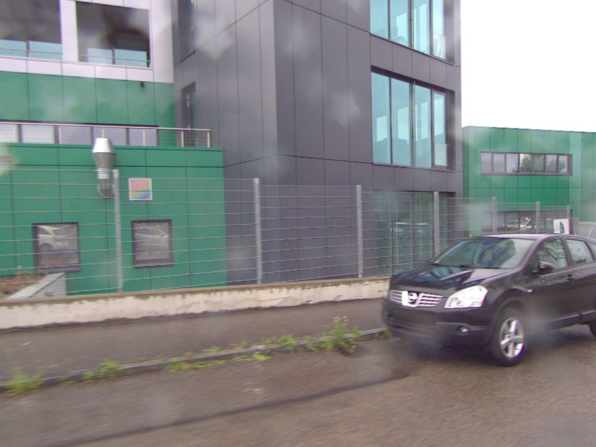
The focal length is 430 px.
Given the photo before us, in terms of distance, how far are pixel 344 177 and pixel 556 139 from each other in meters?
26.5

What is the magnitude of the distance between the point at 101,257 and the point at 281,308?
24.3ft

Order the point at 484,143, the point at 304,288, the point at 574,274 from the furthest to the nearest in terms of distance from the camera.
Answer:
the point at 484,143 > the point at 304,288 > the point at 574,274

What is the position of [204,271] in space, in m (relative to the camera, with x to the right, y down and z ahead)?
(-3.10, 1.51, 14.16)

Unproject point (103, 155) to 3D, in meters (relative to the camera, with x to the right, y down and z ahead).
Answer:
(-5.62, -1.89, 12.30)

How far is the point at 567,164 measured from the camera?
110ft

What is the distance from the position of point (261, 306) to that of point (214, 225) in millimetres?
6682

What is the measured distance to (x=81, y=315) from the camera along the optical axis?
6.48m

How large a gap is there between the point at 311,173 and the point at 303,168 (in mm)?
321

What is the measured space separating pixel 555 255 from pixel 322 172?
7720 mm

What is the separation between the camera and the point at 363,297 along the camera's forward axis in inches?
369

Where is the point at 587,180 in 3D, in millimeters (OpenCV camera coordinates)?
(22149, -3167, 34059)

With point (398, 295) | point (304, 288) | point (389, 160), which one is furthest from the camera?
point (389, 160)

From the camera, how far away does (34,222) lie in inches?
494

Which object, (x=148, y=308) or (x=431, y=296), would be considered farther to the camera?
(x=148, y=308)

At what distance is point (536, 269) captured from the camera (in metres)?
5.84

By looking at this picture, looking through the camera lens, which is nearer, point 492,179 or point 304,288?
point 304,288

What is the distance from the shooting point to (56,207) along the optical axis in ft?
41.2

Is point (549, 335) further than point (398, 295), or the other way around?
point (549, 335)

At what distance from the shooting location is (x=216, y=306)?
25.1 ft

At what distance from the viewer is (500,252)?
7239 millimetres

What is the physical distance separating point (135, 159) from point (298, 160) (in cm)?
511

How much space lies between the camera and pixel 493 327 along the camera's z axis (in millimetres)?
5195
